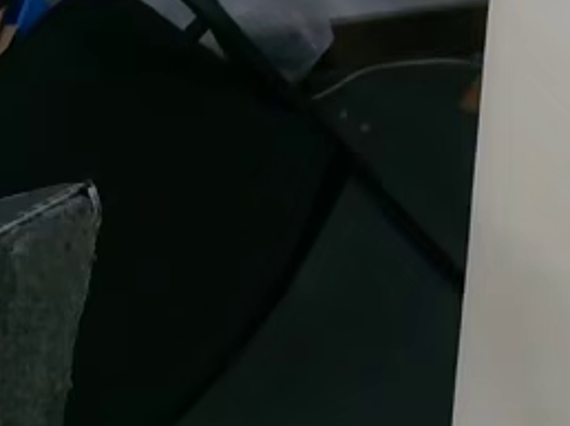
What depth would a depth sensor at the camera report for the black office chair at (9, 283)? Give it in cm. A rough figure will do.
8 centimeters
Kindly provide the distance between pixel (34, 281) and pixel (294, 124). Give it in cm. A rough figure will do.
72 centimeters
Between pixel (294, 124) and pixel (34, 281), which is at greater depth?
pixel (294, 124)
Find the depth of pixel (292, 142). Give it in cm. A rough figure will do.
79 centimeters
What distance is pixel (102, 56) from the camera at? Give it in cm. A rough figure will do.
91 centimeters
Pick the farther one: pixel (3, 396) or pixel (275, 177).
pixel (275, 177)
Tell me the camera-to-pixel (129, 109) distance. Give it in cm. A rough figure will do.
87 centimeters
